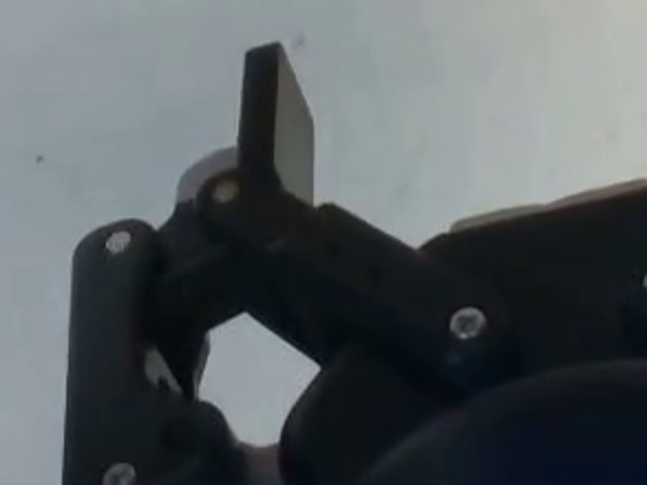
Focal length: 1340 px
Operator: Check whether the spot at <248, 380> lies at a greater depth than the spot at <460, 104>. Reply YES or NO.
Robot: YES
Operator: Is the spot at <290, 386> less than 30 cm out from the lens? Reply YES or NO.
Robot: NO
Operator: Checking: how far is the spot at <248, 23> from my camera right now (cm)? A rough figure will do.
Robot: Looks like 46 cm.
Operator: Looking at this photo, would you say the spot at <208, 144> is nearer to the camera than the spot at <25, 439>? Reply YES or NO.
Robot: YES
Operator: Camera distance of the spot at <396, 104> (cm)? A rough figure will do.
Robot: That's 49 cm.
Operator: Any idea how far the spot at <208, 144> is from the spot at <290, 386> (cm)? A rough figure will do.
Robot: Around 15 cm.
